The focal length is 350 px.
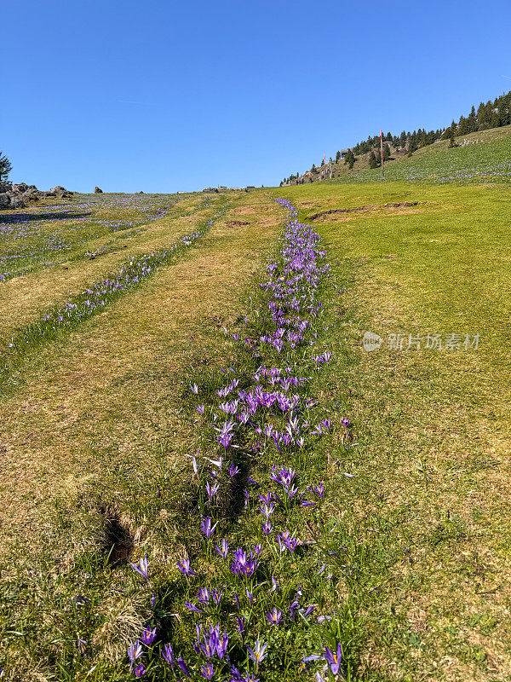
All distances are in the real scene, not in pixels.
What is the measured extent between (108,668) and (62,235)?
25.2 metres

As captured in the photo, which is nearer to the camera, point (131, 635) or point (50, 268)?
point (131, 635)

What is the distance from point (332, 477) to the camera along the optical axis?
11.3 ft

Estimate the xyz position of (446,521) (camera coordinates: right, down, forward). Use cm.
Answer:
(151, 142, 275)

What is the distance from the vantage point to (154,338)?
634cm

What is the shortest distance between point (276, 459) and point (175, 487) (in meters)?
1.13

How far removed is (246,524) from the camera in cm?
320

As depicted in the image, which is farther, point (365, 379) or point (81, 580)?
point (365, 379)

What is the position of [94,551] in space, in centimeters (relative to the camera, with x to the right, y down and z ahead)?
(-127, 167, 276)

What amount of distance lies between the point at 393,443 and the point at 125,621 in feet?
8.97

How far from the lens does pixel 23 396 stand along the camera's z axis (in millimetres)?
4883

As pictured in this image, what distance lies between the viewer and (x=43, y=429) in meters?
4.12

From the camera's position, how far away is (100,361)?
18.7ft

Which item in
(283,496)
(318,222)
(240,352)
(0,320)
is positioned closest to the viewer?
(283,496)

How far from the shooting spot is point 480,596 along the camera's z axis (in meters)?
2.26

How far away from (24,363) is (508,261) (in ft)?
31.9

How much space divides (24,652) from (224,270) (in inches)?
361

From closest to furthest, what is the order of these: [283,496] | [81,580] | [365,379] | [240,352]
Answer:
[81,580] < [283,496] < [365,379] < [240,352]

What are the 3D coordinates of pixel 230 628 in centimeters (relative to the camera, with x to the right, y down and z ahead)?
(-17, 200, 242)

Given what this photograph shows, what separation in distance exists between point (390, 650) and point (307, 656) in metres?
0.51

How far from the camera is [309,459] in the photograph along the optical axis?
3.74m

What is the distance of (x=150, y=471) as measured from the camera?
345 cm

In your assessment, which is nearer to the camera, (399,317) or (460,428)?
(460,428)
